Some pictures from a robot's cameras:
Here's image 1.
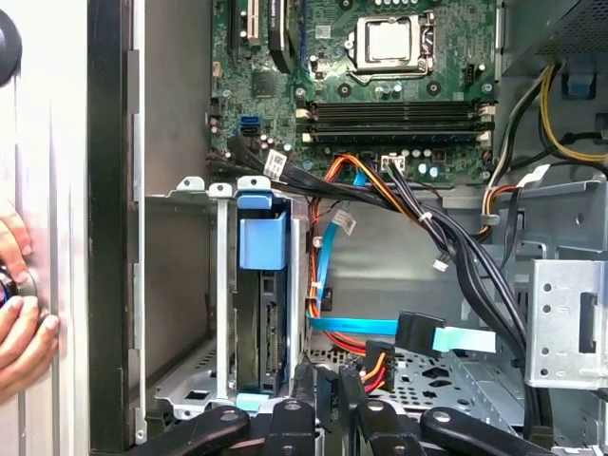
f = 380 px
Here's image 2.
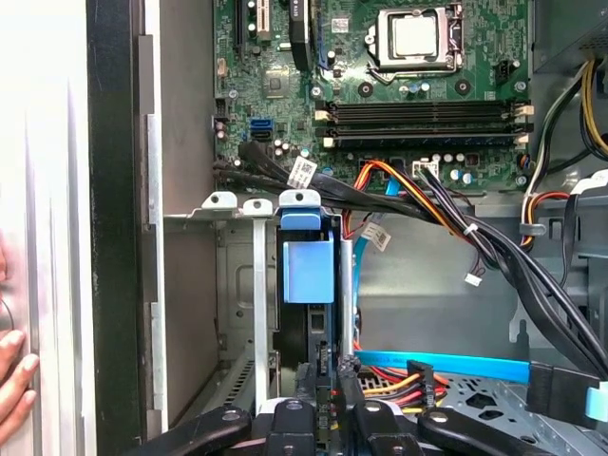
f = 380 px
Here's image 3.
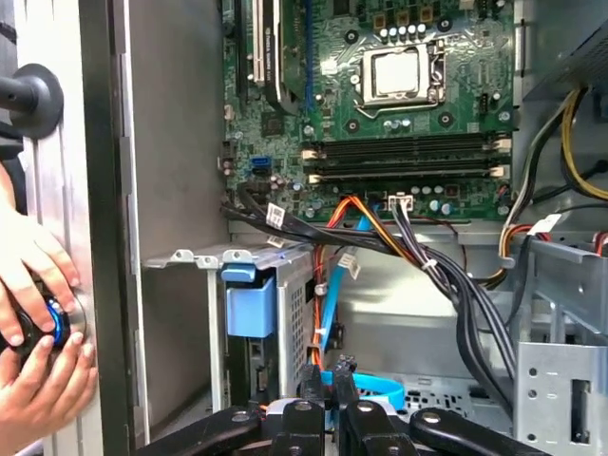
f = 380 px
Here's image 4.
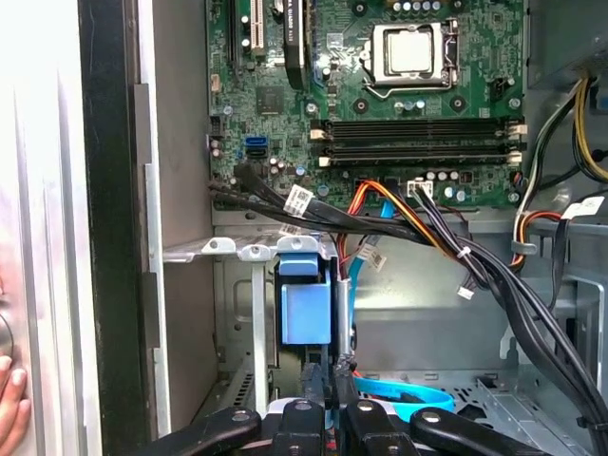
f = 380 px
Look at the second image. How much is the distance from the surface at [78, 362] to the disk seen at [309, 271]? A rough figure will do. 29 centimeters.
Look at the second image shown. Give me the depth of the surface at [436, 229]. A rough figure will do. 31 centimeters.
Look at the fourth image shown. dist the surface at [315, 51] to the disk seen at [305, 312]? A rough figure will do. 22 centimeters.
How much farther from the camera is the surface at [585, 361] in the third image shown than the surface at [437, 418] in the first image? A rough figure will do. 5 centimeters.
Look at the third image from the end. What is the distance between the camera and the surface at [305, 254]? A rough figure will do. 16 centimeters.
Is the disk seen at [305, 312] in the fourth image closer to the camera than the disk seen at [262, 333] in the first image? Yes.
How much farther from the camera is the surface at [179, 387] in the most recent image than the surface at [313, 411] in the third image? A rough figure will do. 11 centimeters.
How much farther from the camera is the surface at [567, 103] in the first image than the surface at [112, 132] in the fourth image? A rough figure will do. 17 centimeters.
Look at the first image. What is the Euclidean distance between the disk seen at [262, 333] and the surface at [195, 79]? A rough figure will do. 22 centimeters.
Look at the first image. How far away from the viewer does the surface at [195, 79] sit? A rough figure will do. 31 centimeters.
